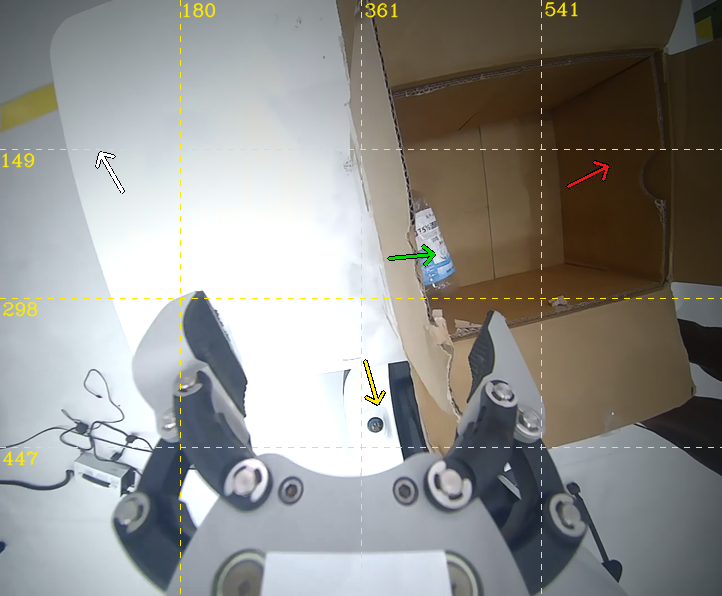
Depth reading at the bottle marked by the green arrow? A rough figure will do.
around 35 centimeters
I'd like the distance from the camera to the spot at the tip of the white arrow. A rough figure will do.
around 36 centimeters
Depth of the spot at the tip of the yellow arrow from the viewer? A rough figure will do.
around 78 centimeters
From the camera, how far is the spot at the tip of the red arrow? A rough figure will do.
around 30 centimeters
